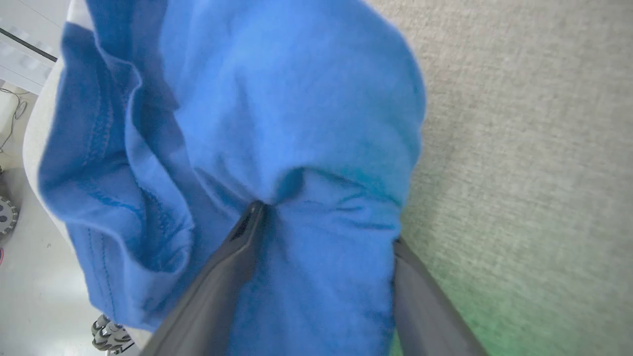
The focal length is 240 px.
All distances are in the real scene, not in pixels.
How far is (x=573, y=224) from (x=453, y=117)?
0.166 feet

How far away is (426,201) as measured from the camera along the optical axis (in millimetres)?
88

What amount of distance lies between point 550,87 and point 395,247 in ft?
0.251

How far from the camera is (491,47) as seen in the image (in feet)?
0.294

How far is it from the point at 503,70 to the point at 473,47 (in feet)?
0.051

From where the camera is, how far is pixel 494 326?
0.073m

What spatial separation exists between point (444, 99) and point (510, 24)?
0.038 m

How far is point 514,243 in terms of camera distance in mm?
75

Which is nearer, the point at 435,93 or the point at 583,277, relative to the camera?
the point at 583,277

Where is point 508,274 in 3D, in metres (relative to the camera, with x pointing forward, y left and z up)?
(0.074, -0.060, -0.025)

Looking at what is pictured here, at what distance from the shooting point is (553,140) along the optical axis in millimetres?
76

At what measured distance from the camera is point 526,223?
0.074 m

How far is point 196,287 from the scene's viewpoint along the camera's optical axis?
67 millimetres

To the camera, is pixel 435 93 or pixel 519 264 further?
pixel 435 93

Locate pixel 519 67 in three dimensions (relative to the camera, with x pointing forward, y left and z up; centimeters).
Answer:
(8.4, -7.3, 4.6)

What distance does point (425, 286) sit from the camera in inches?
2.63

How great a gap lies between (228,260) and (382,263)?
48mm

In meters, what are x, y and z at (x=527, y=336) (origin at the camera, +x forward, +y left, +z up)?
(0.069, -0.064, -0.042)

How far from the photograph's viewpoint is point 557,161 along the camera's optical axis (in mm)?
74

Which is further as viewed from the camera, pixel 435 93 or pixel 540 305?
pixel 435 93
